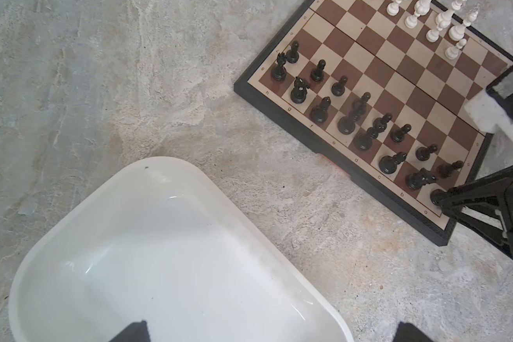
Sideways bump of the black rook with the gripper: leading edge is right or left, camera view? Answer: right
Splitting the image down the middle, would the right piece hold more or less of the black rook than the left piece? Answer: more
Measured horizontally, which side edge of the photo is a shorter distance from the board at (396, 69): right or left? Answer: right
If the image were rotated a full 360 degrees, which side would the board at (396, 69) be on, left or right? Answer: right
